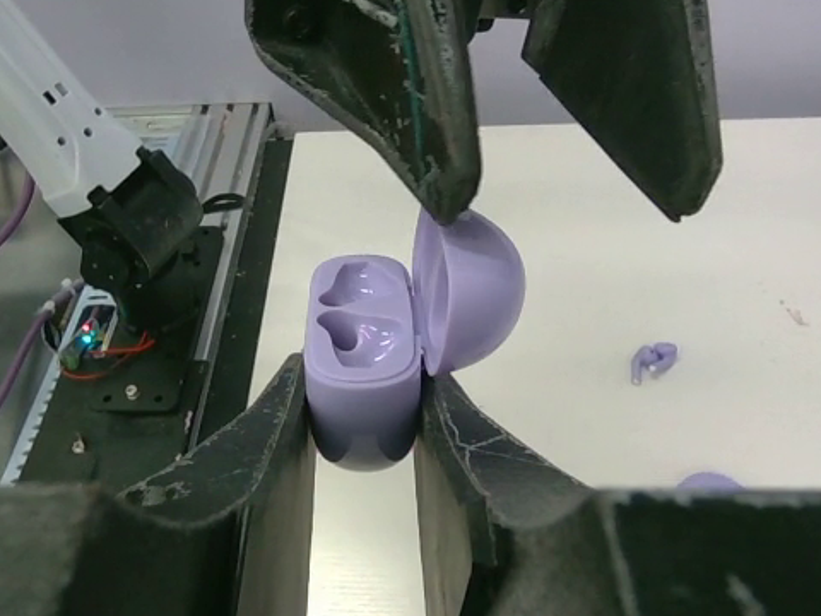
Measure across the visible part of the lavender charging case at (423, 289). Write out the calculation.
Physical size ≈ 4.8 cm
Edge pixels: (312, 418), (484, 219)
Apparent size = √((484 - 312)² + (418 - 219)²) = 263 px
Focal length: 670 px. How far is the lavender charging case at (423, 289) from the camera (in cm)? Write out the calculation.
Depth = focal length · physical size / apparent size = 670 · 4.8 / 263 = 12.2 cm
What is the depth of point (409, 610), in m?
0.40
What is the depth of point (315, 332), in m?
0.12
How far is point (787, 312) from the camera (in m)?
0.53
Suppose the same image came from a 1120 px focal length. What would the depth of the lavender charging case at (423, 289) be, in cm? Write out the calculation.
Depth = focal length · physical size / apparent size = 1120 · 4.8 / 263 = 20.4 cm
